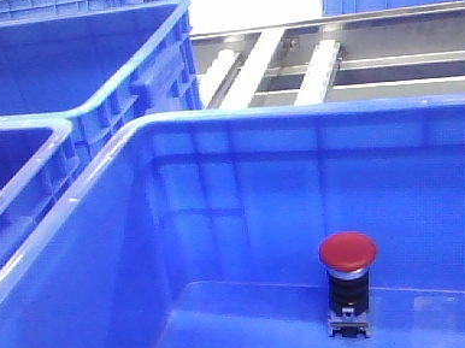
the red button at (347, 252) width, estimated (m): 0.039
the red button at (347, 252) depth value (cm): 41.7
